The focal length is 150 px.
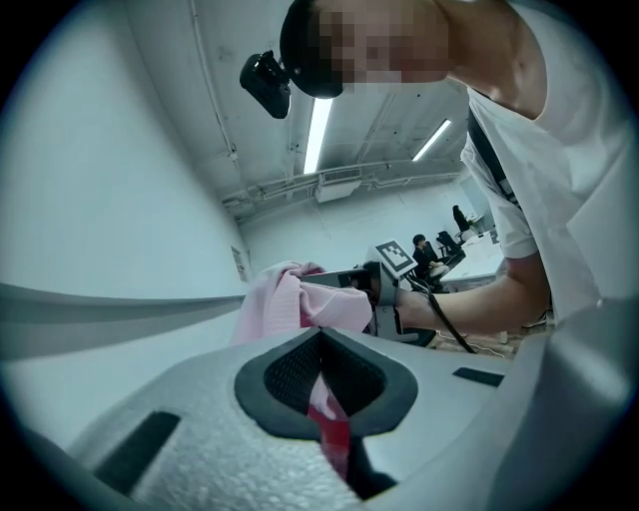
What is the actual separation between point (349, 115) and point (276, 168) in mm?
1431

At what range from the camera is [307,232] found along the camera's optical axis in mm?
3055

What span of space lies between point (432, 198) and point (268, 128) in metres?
4.985

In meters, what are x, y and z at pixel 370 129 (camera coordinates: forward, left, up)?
(2.149, -0.929, 2.231)

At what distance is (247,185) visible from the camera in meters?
2.284

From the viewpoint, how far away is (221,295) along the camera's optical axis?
1.157 m

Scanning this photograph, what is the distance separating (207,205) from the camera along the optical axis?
4.836 feet

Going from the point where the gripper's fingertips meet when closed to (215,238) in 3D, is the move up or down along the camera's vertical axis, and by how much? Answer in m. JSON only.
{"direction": "up", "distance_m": 0.244}

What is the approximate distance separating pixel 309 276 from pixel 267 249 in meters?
2.798

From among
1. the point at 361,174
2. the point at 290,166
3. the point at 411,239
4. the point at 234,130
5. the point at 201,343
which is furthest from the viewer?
the point at 411,239

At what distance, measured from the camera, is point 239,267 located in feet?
6.569

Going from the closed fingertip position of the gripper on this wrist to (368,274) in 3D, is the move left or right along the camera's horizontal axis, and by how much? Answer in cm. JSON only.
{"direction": "right", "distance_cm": 6.3}

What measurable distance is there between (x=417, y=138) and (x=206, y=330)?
16.794 feet

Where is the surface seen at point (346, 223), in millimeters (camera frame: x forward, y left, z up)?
(3272, -633, 714)

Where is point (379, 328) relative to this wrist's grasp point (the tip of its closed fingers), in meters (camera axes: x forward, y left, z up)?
(0.063, -0.070, -0.039)

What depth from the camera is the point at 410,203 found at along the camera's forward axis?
3763mm

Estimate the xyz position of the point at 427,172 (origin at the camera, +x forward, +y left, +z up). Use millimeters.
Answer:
(3731, -3363, 2562)

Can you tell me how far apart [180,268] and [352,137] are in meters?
3.014

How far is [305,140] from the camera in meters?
2.006

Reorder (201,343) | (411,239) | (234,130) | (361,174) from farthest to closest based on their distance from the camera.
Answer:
(411,239) > (361,174) > (234,130) > (201,343)

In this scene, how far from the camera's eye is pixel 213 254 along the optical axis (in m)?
1.301

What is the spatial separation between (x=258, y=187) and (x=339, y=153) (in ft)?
5.436

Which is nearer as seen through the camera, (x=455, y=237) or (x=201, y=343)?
(x=201, y=343)

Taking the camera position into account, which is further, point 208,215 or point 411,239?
point 411,239

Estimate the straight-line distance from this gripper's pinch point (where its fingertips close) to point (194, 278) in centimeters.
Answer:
113.3

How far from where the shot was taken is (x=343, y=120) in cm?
185.4

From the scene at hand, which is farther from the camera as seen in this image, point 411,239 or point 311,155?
point 411,239
